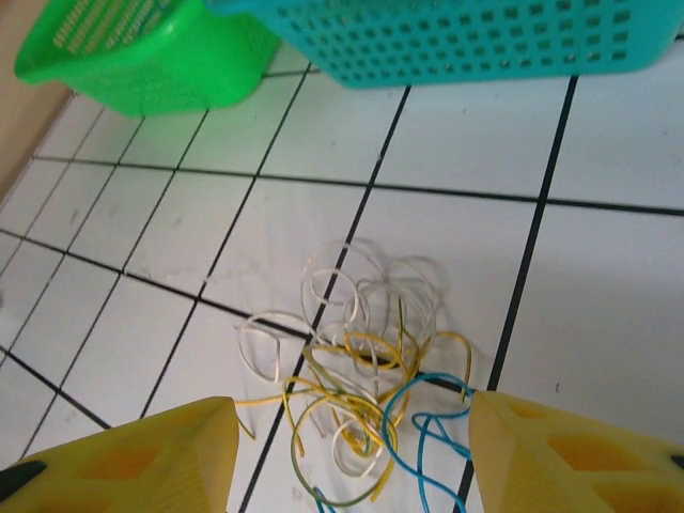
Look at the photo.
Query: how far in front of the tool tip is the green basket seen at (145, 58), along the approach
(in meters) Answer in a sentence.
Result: In the gripper's forward direction, the gap from the tips to the green basket seen at (145, 58) measures 0.243 m.
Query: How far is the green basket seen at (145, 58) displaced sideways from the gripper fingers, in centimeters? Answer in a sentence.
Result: Laterally, the green basket seen at (145, 58) lies away from the gripper tips by 13.4 cm left.
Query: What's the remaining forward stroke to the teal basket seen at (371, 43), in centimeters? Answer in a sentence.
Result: The along-axis distance from the fingertips to the teal basket seen at (371, 43) works out to 19.8 cm.
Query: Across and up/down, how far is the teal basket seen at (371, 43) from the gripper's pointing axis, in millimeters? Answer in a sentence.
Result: The sideways and vertical offset from the gripper's axis to the teal basket seen at (371, 43) is 14 mm right and 77 mm up.
